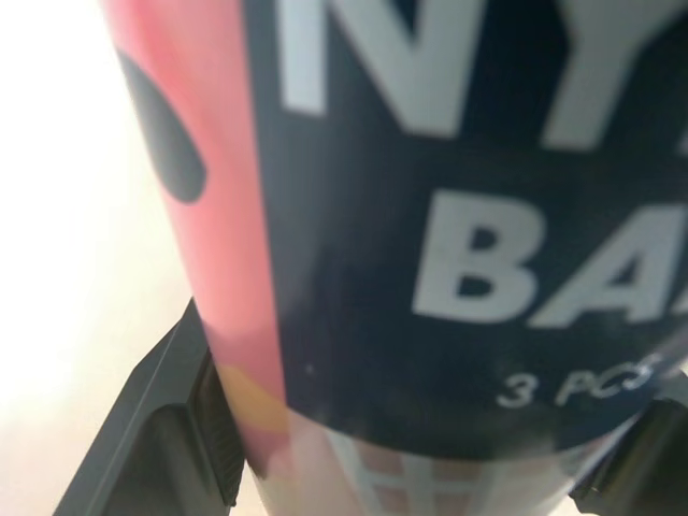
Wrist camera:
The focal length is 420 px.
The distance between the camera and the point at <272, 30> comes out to 4.3 cm.
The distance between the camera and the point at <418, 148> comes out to 4.5 cm.
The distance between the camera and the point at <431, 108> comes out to 4.3 cm.
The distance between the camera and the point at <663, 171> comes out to 4.5 cm.
